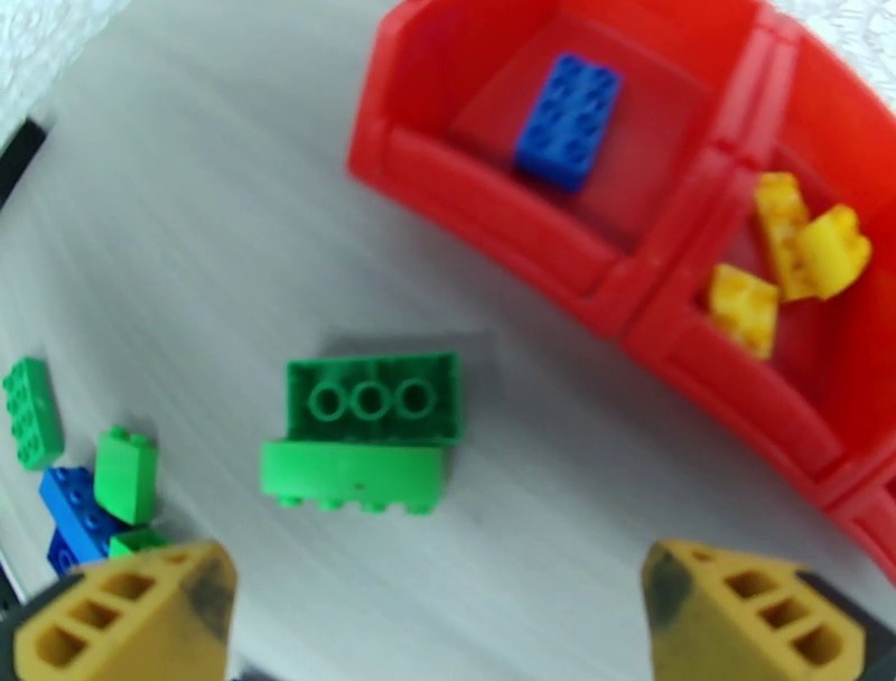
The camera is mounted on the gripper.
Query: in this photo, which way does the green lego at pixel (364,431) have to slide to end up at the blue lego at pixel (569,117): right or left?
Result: right
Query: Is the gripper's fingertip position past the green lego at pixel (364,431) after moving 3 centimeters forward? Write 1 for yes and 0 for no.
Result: 0
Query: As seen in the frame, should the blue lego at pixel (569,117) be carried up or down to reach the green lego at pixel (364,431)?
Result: down
